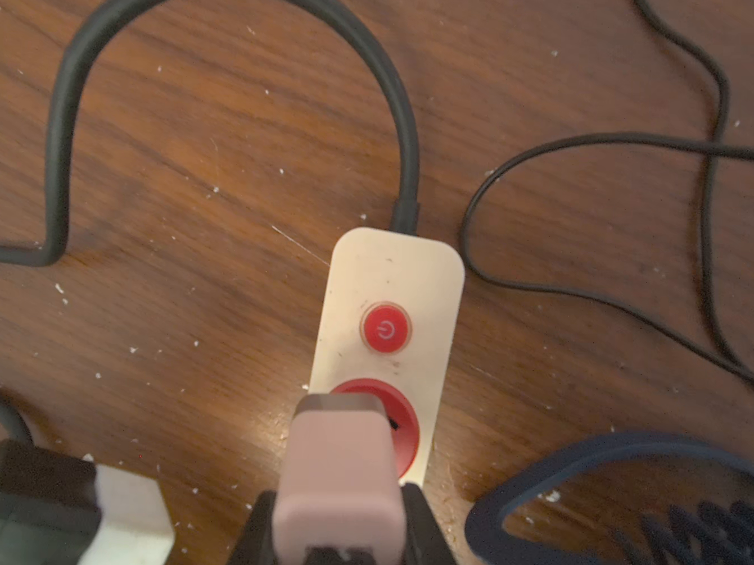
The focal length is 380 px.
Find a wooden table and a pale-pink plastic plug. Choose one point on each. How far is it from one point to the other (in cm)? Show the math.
Wooden table: pixel (178, 130), depth ≈ 16.0 cm
Pale-pink plastic plug: pixel (337, 457), depth ≈ 7.9 cm
Difference across the image ≈ 11.7 cm
Depth difference = 16.0 - 7.9 = 8.1 cm
Distance = sqrt(difference across the image^2 + depth difference^2) = sqrt(11.7^2 + 8.1^2) = 14.2 cm
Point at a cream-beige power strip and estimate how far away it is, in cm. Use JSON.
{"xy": [388, 272], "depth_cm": 14.5}
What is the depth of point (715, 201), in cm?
14.1
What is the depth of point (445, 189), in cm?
15.0
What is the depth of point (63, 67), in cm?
13.2
